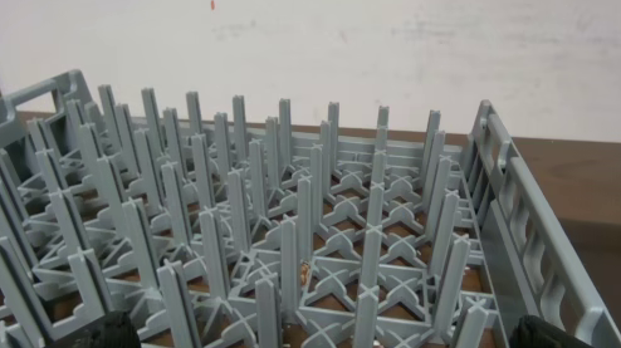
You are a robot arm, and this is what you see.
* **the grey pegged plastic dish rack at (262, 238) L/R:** Left
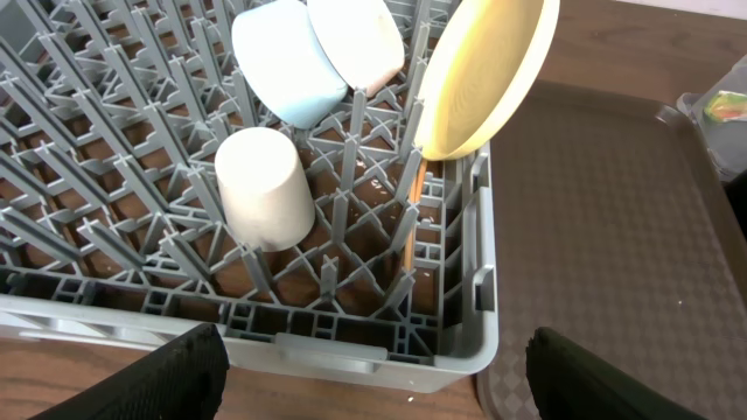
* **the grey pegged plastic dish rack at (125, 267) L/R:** Left
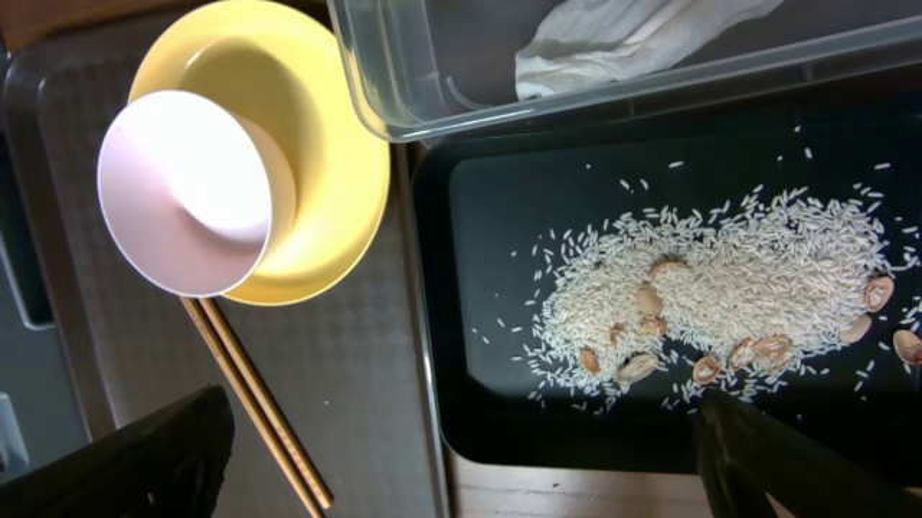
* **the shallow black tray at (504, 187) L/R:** Right
